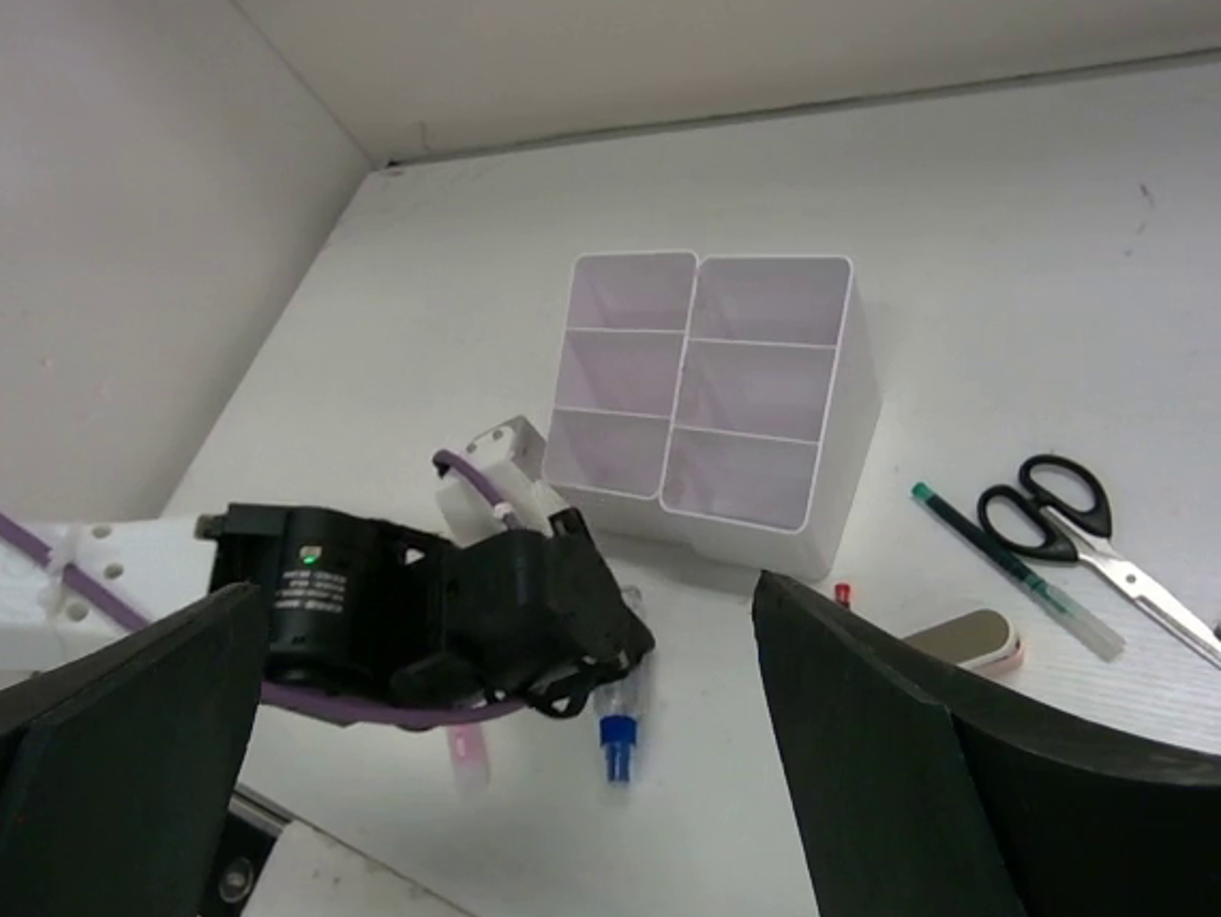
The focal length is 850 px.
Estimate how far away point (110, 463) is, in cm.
90.5
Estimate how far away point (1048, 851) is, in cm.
6.3
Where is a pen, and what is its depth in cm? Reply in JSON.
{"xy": [1052, 598], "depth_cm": 45.2}
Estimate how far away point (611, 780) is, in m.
0.520
